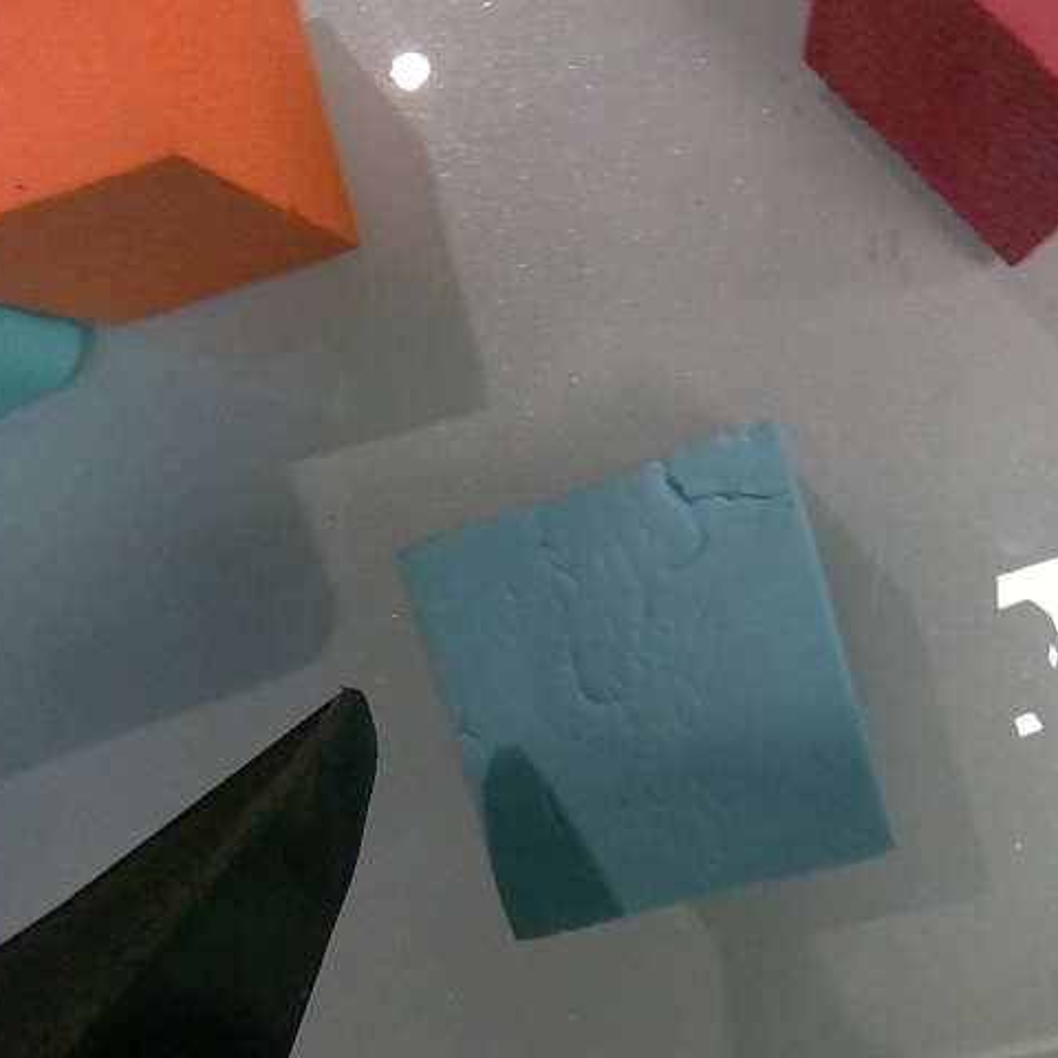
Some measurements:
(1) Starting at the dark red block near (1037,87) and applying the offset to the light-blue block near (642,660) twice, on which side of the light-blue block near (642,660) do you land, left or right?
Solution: Left
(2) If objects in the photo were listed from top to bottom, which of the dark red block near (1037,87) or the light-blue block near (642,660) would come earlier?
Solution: The dark red block
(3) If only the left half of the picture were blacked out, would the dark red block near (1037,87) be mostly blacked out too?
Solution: No
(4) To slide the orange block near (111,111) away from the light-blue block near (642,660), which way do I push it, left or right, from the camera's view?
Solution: Left
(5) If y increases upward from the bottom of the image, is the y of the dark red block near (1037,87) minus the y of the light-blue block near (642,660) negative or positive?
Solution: Positive
